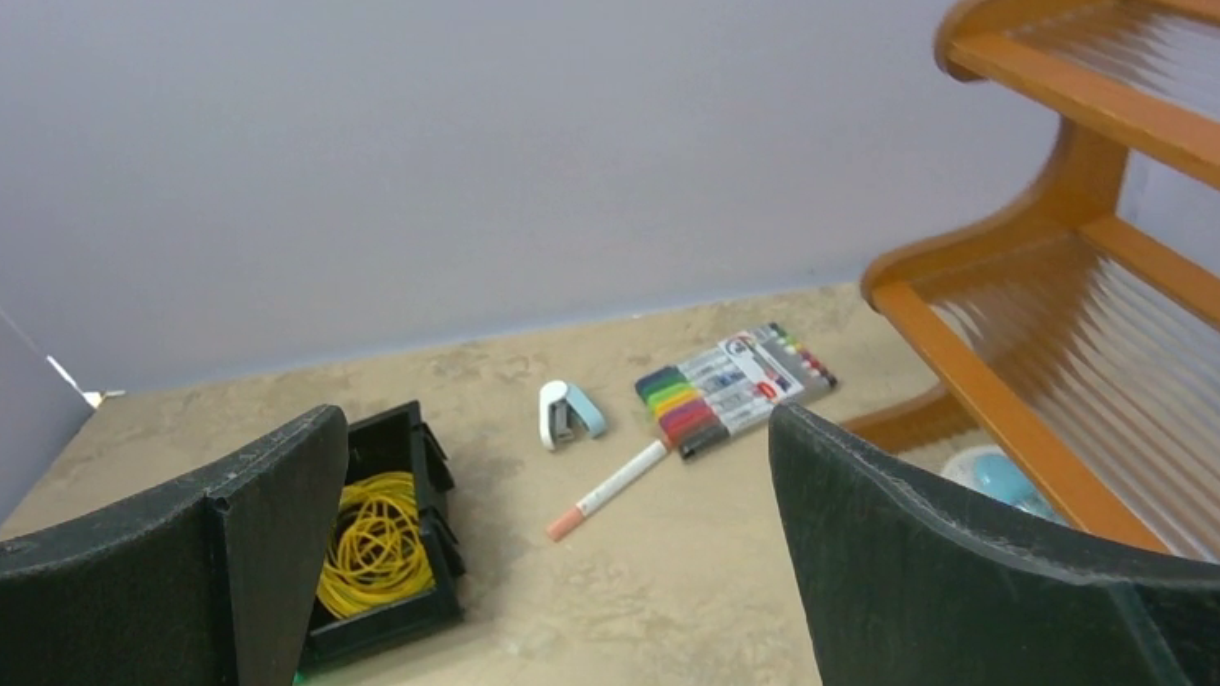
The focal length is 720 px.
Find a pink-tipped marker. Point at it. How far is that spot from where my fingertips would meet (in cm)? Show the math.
Where the fingertips would meet: at (555, 419), depth ≈ 15.0 cm
Pink-tipped marker: at (654, 453), depth ≈ 57.4 cm
Forward = object depth − fingertip depth = 57.4 − 15.0 = 42.4 cm
Right of the fingertips ≈ 7.5 cm
Down from the fingertips ≈ 7.1 cm
Total distance = √(forward² + right² + down²) = √(42.4² + 7.5² + 7.1²) = 43.6 cm
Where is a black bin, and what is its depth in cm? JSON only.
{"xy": [393, 445], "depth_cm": 60.5}
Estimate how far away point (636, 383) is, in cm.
63.4
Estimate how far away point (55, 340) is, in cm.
87.1
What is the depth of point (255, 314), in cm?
80.5
